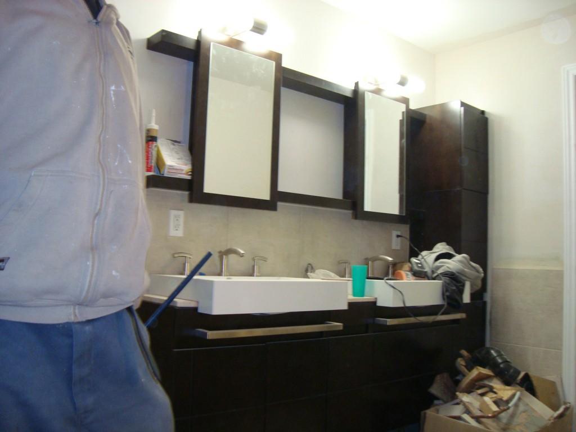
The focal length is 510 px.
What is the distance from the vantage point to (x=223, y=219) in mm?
2232

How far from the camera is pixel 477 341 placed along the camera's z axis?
283 cm

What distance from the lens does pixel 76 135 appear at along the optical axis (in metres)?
0.78

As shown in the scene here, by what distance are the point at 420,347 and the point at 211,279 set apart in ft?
3.93

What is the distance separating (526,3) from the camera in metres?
2.73

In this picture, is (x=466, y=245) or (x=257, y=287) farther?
(x=466, y=245)

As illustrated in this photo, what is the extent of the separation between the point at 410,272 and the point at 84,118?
7.10ft

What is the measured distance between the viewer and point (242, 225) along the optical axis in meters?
2.29

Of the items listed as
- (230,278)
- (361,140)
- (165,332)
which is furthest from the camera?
(361,140)

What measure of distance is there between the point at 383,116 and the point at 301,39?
624mm

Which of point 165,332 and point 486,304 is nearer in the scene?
point 165,332

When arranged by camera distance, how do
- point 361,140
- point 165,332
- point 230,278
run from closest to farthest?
1. point 165,332
2. point 230,278
3. point 361,140

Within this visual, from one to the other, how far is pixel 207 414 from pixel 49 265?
105cm

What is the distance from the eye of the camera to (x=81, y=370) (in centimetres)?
78

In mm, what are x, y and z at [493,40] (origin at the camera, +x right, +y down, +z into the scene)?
(1280, -1090, 3154)

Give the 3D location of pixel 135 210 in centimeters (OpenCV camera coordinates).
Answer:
(-26, -1, 85)

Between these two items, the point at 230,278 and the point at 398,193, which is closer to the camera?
the point at 230,278

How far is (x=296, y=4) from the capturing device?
2.59m

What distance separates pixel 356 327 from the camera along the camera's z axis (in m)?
2.12

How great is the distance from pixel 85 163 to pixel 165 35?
4.56 ft

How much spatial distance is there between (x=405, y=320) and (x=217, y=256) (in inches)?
34.7

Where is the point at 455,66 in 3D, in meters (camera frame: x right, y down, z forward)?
(1.10, -0.98, 3.32)

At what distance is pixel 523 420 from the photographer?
2.22m
